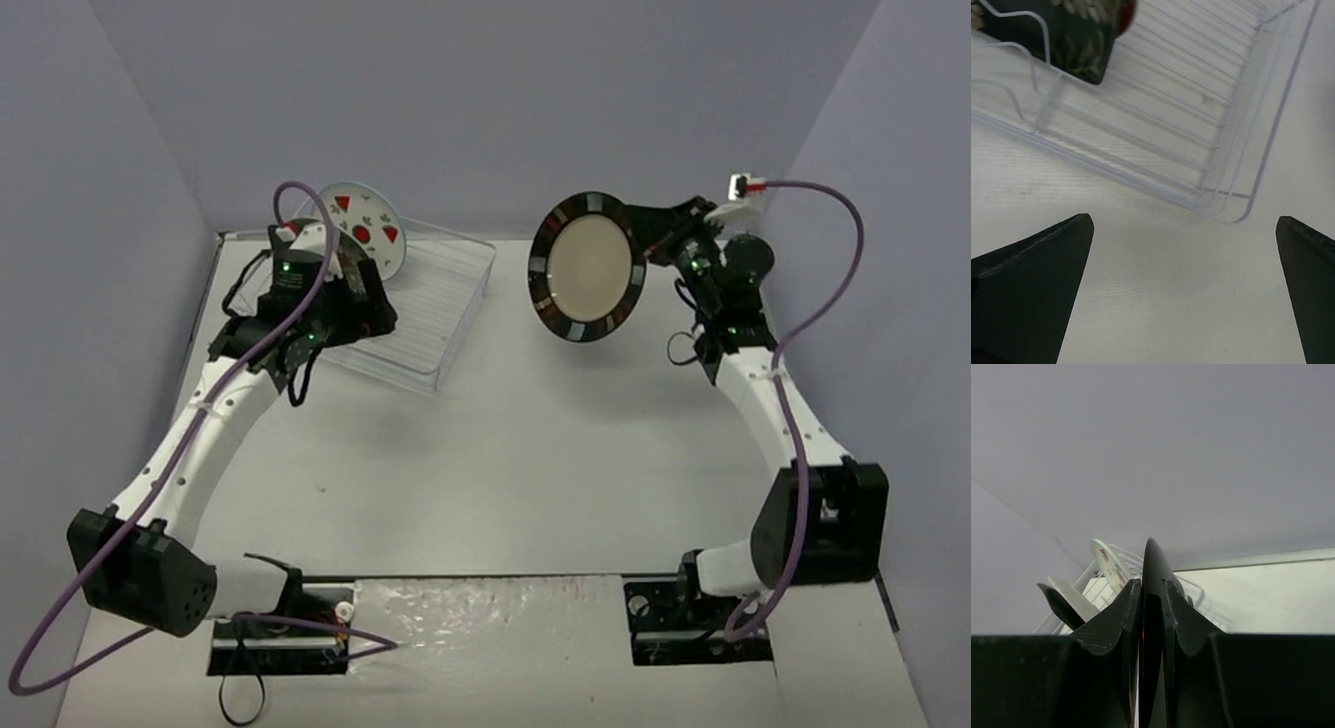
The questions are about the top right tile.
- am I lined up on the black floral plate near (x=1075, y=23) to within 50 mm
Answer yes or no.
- no
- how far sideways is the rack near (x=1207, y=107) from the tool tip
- right by 19 mm
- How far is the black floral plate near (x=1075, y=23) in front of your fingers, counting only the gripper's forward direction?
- approximately 197 mm
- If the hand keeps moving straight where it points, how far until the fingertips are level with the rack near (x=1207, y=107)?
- approximately 247 mm
